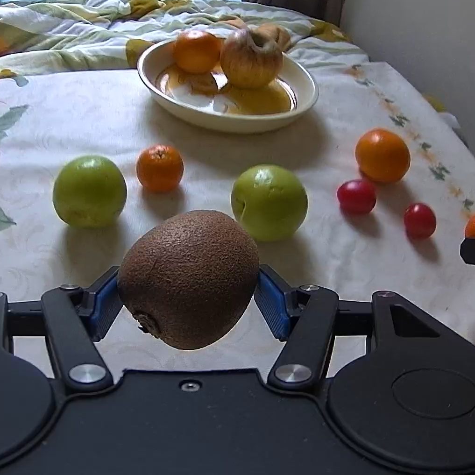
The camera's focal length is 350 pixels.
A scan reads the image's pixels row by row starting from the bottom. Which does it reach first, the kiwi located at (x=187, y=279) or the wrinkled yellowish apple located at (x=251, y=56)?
the kiwi

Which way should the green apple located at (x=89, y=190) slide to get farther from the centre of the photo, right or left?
left

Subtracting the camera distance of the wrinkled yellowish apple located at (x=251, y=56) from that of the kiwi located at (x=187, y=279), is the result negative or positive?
negative

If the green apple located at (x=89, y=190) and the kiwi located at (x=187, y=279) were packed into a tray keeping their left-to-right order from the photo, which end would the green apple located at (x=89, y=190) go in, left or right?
left

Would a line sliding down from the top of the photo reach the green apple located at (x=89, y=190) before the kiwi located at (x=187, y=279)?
yes

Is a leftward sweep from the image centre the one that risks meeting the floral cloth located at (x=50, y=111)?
yes

